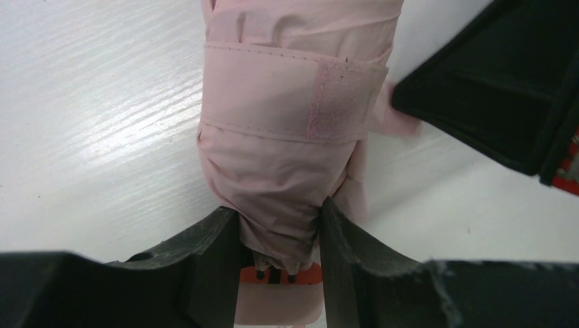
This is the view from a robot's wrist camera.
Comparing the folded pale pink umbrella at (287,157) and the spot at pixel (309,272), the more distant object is the spot at pixel (309,272).
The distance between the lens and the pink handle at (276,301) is one hundred thirty-six millimetres.
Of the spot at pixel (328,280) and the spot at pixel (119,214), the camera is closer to the spot at pixel (328,280).
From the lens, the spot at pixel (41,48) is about one hundred twenty-two millimetres away.
